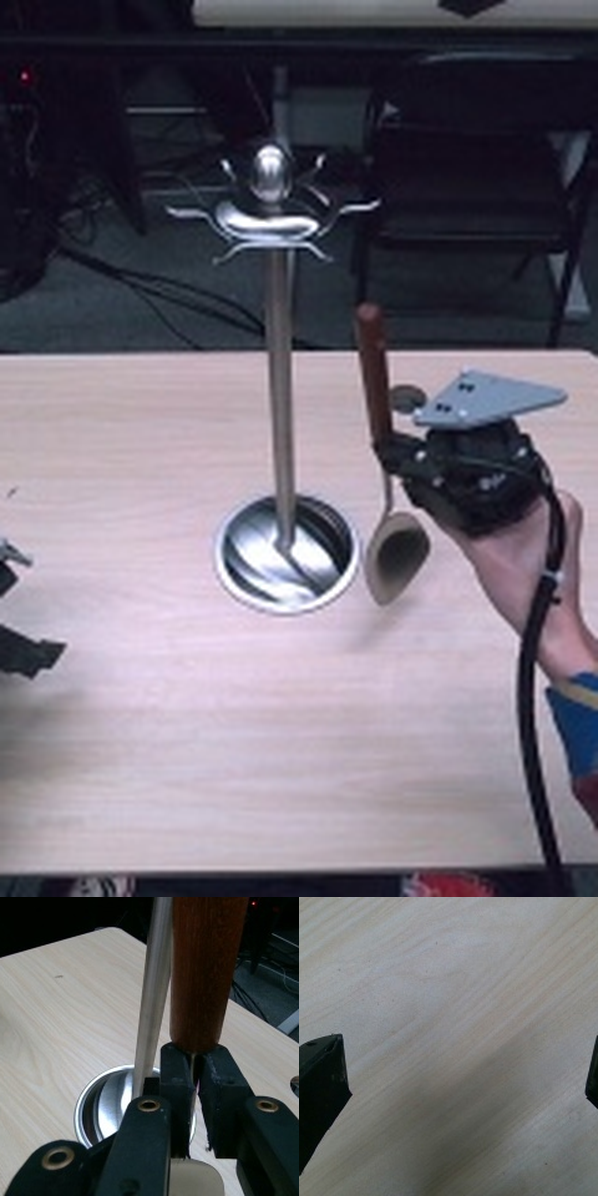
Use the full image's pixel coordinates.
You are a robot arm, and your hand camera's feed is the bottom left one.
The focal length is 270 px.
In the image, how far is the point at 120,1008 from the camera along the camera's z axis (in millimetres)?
599

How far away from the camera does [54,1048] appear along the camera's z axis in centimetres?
48.5

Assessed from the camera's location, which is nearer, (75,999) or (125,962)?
(75,999)

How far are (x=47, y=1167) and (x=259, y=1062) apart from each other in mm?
508

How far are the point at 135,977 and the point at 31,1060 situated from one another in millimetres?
361

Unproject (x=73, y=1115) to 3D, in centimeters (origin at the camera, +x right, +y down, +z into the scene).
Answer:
(-10.7, 9.7, 38.9)

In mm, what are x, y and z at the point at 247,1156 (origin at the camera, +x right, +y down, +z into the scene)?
(27, 30, 72)

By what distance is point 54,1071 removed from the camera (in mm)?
445

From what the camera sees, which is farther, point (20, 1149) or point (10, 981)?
point (10, 981)

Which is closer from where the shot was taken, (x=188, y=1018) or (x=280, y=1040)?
(x=188, y=1018)

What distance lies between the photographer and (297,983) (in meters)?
2.296

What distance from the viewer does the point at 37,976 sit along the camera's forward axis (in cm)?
67.0

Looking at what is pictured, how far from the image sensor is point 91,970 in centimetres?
71.8

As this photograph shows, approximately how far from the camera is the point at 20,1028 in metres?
0.517

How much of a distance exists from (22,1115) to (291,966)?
2631 millimetres

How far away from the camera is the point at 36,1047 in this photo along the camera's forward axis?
0.485 m

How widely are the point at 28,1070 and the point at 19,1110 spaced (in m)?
0.077

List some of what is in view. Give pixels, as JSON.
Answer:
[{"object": "handle", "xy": [203, 966]}]
